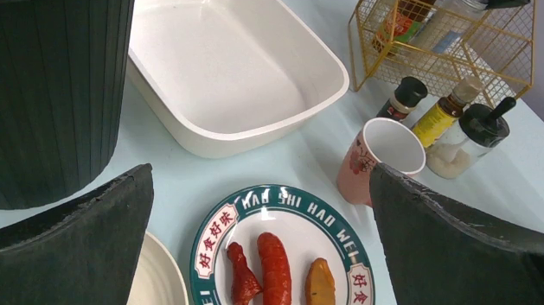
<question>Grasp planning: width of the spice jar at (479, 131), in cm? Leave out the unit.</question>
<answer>6.0</answer>
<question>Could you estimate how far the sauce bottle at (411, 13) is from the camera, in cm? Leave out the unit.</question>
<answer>61.8</answer>
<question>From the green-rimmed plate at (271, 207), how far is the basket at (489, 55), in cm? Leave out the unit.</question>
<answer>59.3</answer>
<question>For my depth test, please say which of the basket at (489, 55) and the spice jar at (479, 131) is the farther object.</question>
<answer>basket</answer>
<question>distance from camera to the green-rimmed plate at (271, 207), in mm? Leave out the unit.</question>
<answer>440</answer>
